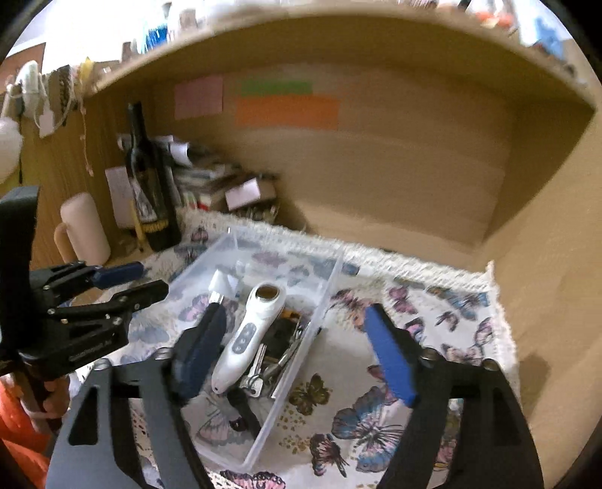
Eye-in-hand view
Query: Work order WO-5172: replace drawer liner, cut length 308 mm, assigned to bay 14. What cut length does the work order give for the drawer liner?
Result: 308 mm
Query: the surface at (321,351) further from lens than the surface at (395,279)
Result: no
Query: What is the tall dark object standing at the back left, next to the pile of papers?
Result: A dark glass bottle
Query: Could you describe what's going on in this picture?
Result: Black gripper jaws with blue pads are held over a table covered with a lace-edged, butterfly-patterned cloth. A clear plastic bin on the cloth holds a white handheld device and some other small items. Behind it are a dark bottle, a pale mug, a stack of papers and a wooden panel with colored paper notes stuck to it.
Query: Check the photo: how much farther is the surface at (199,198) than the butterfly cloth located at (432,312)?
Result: 4.7 in
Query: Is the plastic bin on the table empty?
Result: No, it has several items in it.
